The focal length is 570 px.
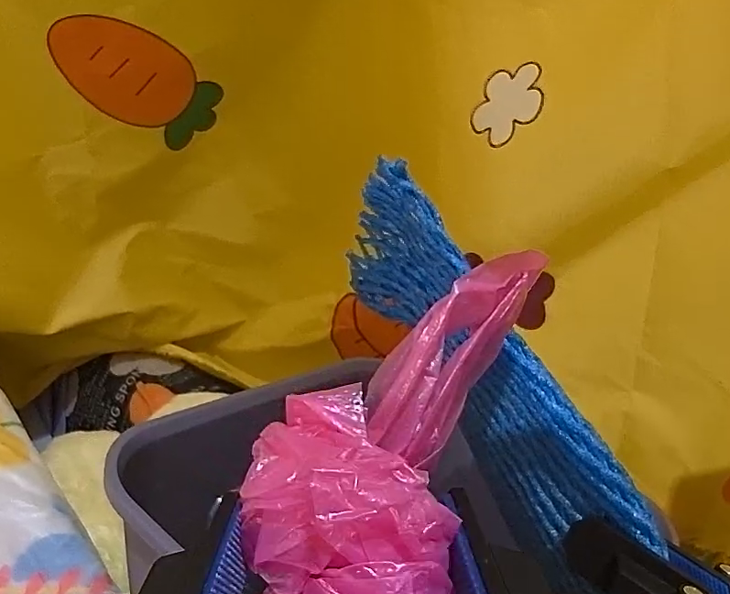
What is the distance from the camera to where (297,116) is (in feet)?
1.604

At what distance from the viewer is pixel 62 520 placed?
0.788 feet

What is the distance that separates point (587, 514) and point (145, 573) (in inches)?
6.85

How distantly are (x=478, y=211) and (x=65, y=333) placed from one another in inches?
14.57

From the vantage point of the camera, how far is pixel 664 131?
332 millimetres

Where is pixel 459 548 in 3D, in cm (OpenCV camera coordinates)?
(1.8, 4.6, 9.4)

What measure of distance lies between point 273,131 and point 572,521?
0.431 m

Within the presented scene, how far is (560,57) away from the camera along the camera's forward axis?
1.193 ft

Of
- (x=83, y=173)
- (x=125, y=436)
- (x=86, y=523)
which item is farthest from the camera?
(x=83, y=173)

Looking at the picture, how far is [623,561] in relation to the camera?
13.0 centimetres

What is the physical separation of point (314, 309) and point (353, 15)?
0.895ft

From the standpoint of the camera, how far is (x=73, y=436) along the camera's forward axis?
0.377m

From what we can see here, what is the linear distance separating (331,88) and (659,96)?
276 mm

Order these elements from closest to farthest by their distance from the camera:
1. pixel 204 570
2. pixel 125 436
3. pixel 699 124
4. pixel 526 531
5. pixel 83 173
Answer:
pixel 204 570, pixel 526 531, pixel 125 436, pixel 699 124, pixel 83 173

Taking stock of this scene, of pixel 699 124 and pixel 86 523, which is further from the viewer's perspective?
pixel 699 124

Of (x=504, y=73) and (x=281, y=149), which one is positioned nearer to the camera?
(x=504, y=73)

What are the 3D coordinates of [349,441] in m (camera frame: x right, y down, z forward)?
(-0.003, 0.030, 0.114)

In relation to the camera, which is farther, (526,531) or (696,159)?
(696,159)

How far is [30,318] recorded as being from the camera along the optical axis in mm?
405

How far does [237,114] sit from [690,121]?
0.369 m

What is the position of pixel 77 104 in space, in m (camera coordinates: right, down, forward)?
(-0.222, -0.158, 0.380)

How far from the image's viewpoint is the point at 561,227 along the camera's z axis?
0.387 m

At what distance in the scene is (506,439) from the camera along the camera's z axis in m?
0.169
